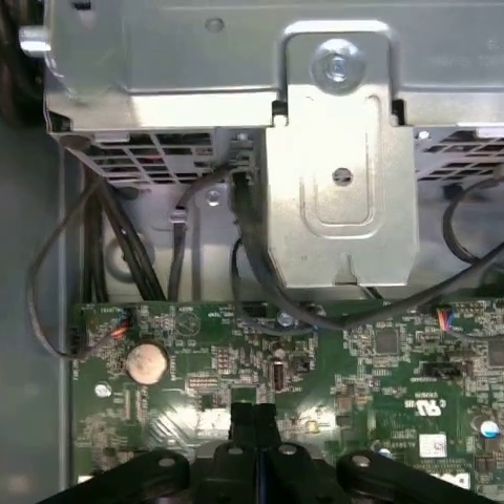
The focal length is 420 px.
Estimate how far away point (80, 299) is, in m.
0.223
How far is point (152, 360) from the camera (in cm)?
20.7
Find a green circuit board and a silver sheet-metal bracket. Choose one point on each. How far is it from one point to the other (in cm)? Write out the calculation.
Green circuit board: at (392, 387), depth ≈ 21.2 cm
Silver sheet-metal bracket: at (341, 202), depth ≈ 13.4 cm
Difference across the image ≈ 9.8 cm
Depth difference = 21.2 − 13.4 = 7.8 cm
Distance = √(difference across the image² + depth difference²) = √(9.8² + 7.8²) = 12.5 cm
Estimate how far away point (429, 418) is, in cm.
21.1
